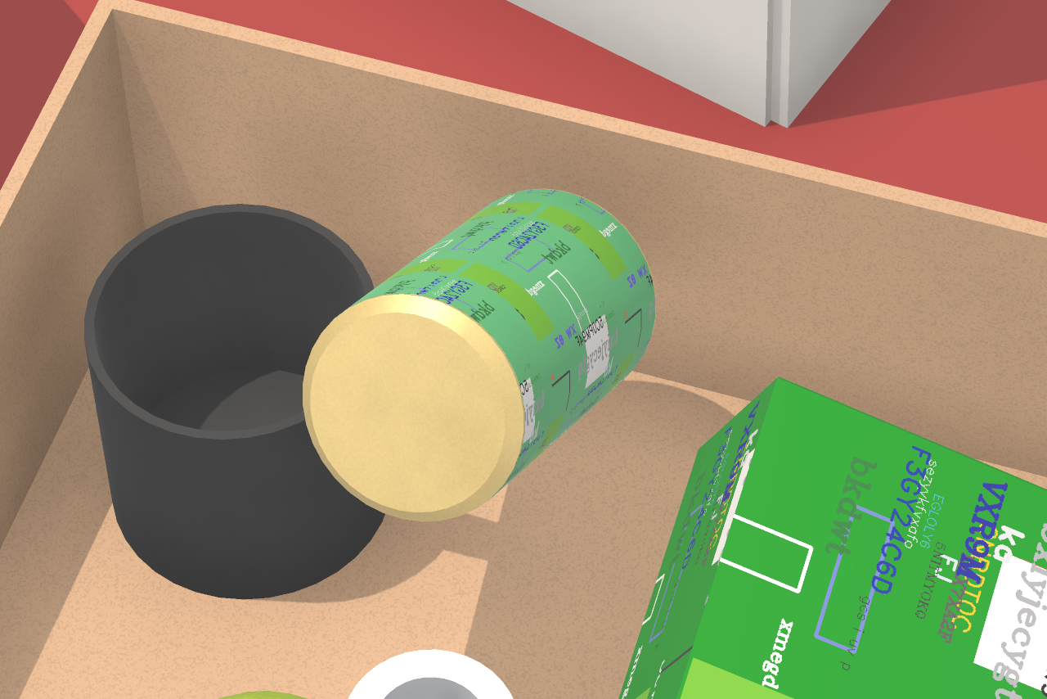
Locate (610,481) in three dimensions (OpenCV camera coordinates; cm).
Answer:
(2.7, 4.1, 144.7)

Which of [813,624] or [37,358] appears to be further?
[37,358]

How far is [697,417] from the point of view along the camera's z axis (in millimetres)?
1460

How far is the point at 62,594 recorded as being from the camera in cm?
142.7

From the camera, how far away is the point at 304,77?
140.8 cm

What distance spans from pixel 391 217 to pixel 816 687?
0.264 m

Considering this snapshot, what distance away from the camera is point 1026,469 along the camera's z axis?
1.443 m

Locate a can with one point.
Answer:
[478, 354]

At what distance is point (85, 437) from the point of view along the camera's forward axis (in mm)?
1462

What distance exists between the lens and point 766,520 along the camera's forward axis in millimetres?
1267

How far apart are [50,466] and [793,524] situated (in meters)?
0.290

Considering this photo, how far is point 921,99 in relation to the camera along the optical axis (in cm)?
153.9

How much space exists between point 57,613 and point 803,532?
0.269 m

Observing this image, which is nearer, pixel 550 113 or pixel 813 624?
pixel 813 624

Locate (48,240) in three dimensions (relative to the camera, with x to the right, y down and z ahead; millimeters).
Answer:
(-143, -33, 1410)

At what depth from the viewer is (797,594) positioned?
1263 mm

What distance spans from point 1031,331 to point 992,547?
0.122 metres
